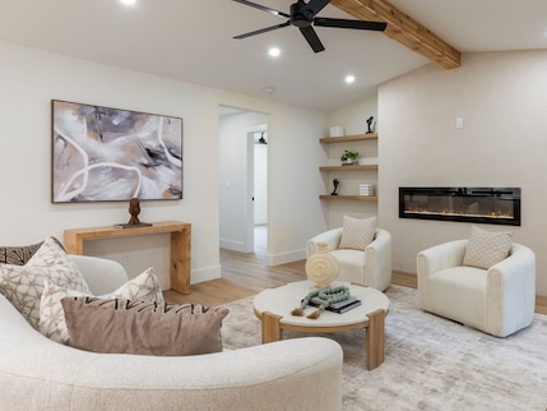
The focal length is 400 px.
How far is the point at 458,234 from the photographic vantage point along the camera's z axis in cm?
476

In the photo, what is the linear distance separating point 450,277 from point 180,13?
10.7ft

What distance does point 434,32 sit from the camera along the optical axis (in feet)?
13.0

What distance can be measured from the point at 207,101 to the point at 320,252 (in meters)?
2.92

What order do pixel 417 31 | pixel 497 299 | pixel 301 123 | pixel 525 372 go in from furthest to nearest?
pixel 301 123, pixel 417 31, pixel 497 299, pixel 525 372

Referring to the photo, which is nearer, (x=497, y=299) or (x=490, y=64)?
(x=497, y=299)

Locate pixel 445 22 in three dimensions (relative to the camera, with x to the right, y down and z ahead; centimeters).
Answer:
(168, -178, 363)

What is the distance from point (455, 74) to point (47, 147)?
457 cm

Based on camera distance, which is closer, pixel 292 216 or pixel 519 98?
pixel 519 98

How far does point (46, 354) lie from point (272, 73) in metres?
4.40

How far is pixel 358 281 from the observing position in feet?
13.7

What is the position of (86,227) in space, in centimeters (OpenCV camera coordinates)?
(-185, 21, 425)

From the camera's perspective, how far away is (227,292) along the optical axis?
4646mm

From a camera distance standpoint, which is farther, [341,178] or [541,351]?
[341,178]

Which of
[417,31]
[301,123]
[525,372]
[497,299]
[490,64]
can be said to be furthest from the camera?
[301,123]

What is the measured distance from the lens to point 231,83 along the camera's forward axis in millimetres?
5083

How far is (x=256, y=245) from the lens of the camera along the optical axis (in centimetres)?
795

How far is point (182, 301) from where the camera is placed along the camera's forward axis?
4330mm

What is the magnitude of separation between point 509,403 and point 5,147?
14.2 ft

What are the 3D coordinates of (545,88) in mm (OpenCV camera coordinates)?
(2975, -1276, 3986)

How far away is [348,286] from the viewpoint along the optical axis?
10.7 feet

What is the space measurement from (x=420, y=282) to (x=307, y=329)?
5.30 ft

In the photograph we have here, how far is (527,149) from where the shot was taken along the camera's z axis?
4144mm
